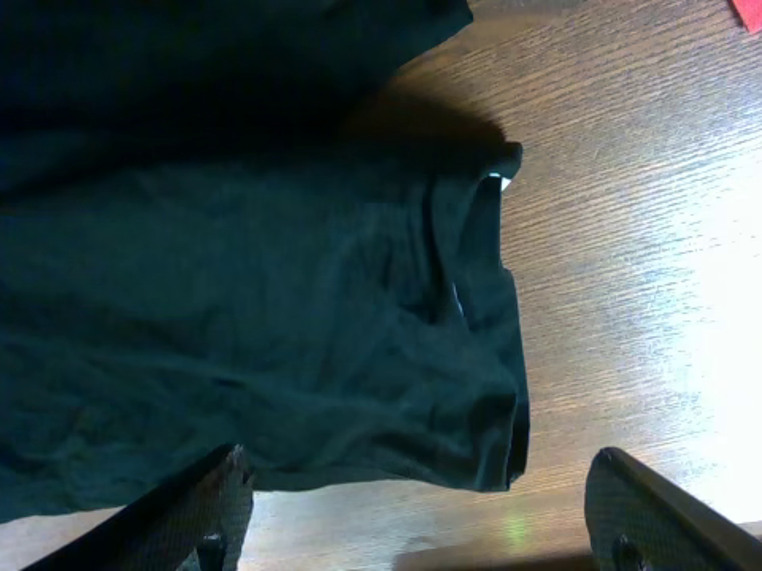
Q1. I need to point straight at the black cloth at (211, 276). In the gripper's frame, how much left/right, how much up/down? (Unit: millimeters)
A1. 98 mm to the left and 27 mm down

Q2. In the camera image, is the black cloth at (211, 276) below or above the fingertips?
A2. above

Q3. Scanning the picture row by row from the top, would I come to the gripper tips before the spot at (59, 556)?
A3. yes

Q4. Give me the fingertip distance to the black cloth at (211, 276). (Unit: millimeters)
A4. 180 mm

